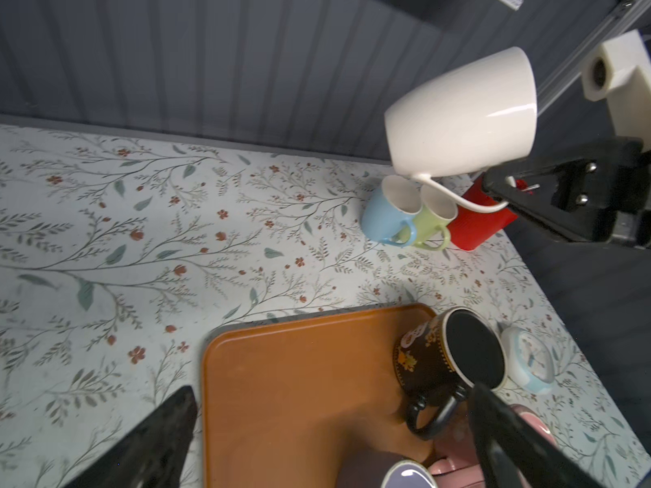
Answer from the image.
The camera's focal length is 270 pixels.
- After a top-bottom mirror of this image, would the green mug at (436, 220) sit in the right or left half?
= right
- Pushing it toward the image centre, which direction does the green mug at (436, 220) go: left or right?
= left
